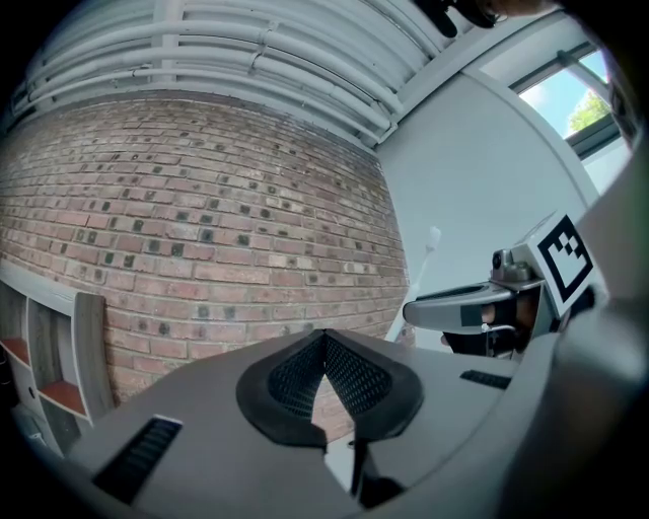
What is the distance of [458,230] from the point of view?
69.1cm

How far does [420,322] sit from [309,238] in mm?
520

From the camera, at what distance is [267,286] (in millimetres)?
474

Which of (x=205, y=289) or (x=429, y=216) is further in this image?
(x=429, y=216)

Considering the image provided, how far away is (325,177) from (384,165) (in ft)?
2.467

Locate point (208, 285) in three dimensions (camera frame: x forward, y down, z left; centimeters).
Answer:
(38.2, 8.1, 33.5)

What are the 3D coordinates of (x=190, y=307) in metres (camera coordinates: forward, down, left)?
(0.339, 0.141, 0.374)

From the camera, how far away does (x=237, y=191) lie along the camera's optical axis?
1.639 ft

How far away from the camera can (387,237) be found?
89.4cm

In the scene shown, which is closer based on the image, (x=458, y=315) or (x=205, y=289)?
(x=458, y=315)

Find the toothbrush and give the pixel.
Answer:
[419, 277]

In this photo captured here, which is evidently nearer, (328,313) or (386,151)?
(328,313)

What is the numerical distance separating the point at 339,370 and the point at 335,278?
535 millimetres

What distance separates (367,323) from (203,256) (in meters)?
0.676

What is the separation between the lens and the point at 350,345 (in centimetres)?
7.9

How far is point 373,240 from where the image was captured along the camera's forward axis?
813 mm

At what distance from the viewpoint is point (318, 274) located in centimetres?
58.1

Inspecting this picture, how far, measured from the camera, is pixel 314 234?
623 millimetres
